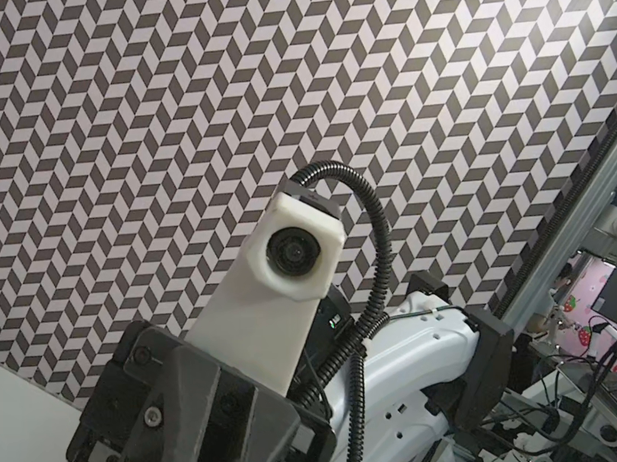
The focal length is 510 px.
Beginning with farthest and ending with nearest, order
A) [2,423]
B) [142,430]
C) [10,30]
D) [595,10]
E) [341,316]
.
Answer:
[595,10] → [10,30] → [2,423] → [341,316] → [142,430]

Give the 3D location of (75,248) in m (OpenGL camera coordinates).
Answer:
(-0.353, -0.029, -0.726)

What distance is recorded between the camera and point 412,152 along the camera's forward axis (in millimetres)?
768

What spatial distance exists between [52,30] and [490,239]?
0.683 metres

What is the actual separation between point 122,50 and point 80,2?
0.280 ft

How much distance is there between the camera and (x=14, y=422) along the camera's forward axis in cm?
60.4

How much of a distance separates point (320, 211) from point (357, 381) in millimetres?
149

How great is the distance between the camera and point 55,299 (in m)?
0.738

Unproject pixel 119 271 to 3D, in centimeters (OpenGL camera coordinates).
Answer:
(-28.9, -6.2, -74.5)

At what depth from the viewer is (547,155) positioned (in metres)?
0.798

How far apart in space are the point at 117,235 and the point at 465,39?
554 millimetres

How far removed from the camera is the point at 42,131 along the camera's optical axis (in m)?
0.680

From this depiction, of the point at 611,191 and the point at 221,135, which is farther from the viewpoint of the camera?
the point at 611,191

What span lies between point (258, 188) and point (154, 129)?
17.0 centimetres

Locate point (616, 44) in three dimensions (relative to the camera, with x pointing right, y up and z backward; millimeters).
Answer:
(398, 241, -780)

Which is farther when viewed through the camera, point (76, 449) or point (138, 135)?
point (138, 135)

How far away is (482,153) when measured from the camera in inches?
30.85

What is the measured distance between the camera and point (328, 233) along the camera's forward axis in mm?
201

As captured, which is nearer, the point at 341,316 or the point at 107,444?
the point at 107,444

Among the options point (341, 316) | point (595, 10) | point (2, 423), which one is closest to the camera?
point (341, 316)

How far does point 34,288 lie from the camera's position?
28.72 inches

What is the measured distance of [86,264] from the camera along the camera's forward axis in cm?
73.4

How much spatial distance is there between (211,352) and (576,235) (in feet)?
2.272
